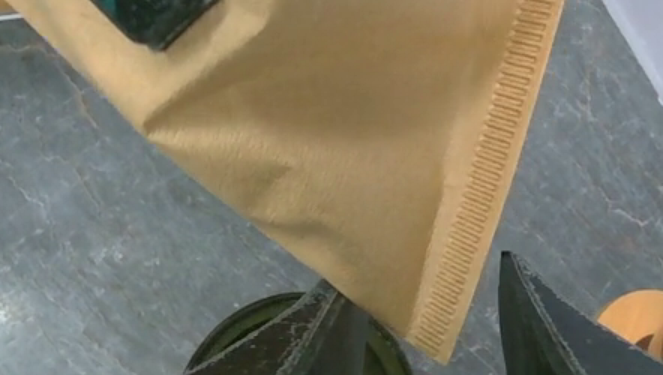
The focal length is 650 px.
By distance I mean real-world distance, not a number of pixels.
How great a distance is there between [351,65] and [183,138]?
28 millimetres

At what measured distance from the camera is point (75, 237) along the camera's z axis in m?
0.493

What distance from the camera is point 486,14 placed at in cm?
9.1

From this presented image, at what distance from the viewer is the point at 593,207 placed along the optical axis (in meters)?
0.587

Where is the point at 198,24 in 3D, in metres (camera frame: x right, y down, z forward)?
(-0.017, -0.021, 0.089)

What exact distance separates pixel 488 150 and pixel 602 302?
0.519 m

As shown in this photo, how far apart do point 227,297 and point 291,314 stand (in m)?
0.400

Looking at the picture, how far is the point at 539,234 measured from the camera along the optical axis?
0.567 meters

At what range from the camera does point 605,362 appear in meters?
0.080

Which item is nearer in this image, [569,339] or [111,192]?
[569,339]

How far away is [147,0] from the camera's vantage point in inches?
3.27

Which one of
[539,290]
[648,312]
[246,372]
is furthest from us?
[648,312]

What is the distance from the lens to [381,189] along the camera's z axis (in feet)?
0.342

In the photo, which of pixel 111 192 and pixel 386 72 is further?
pixel 111 192

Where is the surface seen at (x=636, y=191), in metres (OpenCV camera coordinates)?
(0.303, 0.004, 0.603)

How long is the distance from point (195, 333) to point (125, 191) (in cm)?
11.8

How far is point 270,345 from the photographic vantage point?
0.094m

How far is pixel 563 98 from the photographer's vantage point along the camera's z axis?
2.035ft

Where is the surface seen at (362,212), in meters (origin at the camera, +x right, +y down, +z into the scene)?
(0.005, 0.004, 0.106)

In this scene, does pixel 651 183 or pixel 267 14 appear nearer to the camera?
pixel 267 14

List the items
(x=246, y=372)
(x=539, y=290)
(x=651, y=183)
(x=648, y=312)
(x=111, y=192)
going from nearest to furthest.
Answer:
(x=246, y=372) → (x=539, y=290) → (x=648, y=312) → (x=111, y=192) → (x=651, y=183)

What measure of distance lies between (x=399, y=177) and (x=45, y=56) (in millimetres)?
493
